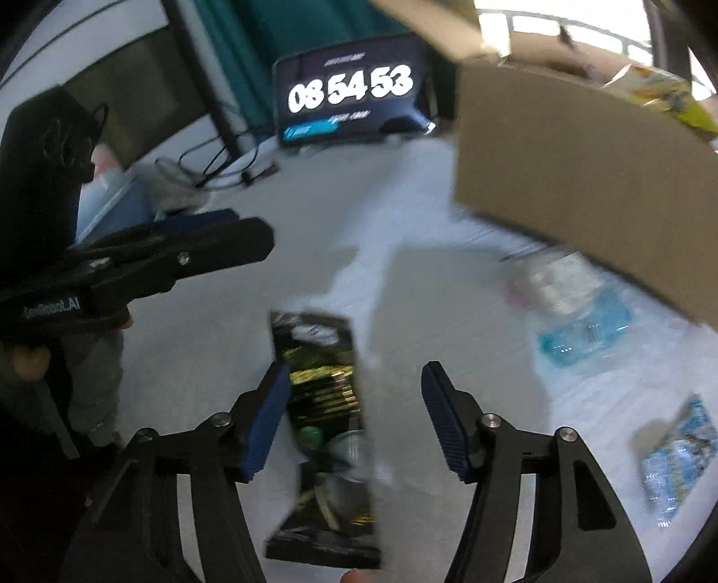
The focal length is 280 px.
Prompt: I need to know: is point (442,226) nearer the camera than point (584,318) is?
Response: No

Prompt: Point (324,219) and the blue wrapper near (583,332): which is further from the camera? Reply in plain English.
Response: Looks like point (324,219).

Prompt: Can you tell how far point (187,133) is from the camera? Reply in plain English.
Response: 393 millimeters, roughly.

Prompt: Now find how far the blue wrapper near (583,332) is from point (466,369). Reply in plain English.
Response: It comes to 74 millimeters.

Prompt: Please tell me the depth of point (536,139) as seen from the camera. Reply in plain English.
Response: The depth is 122 millimeters.

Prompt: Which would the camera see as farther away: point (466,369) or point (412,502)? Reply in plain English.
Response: Point (466,369), I'd say.

